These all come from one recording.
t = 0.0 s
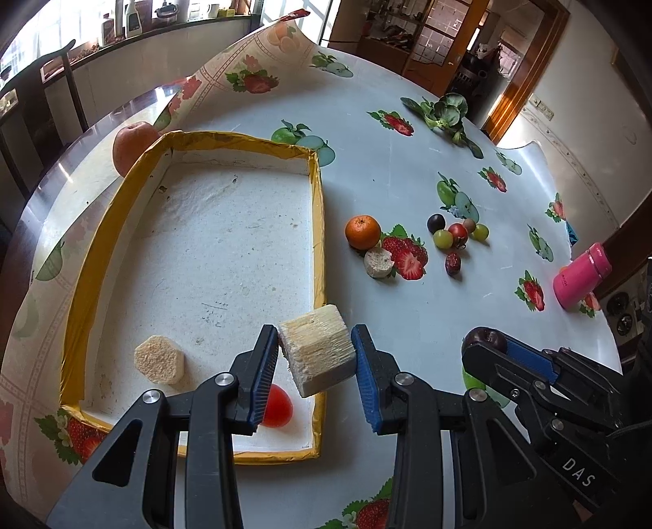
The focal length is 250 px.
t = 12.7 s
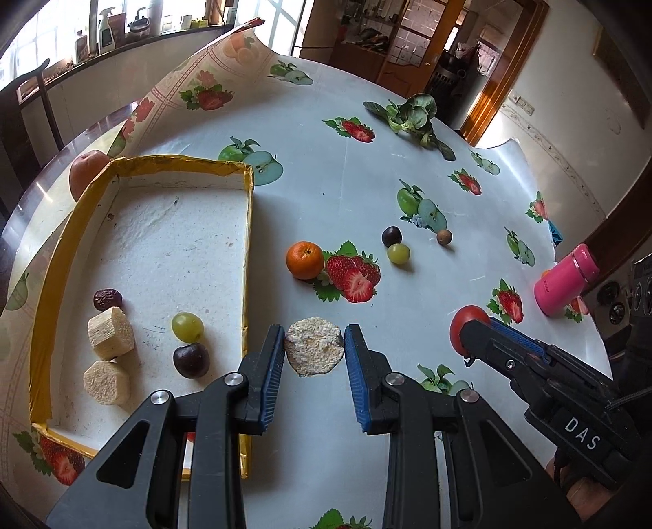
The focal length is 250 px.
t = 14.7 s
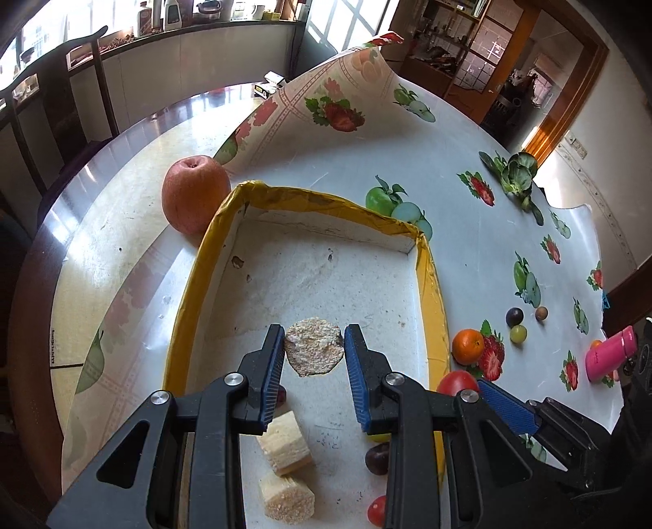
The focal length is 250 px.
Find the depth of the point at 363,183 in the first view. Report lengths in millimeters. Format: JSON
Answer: {"answer_mm": 308}
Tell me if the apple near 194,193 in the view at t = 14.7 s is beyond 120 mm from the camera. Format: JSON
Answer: {"answer": true}
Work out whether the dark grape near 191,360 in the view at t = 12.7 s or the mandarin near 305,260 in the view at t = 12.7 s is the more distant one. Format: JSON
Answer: {"answer": "mandarin"}
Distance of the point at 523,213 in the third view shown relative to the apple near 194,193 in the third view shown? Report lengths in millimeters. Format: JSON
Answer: {"answer_mm": 553}
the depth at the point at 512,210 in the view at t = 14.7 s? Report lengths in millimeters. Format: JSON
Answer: {"answer_mm": 347}
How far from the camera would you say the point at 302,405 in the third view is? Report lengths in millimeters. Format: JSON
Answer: {"answer_mm": 164}
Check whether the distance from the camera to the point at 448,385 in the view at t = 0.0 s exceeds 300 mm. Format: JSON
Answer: {"answer": false}
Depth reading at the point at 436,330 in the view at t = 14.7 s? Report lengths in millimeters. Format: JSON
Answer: {"answer_mm": 187}
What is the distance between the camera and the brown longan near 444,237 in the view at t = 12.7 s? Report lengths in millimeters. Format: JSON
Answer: {"answer_mm": 306}
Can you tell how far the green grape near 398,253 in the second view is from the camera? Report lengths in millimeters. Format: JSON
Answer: {"answer_mm": 267}
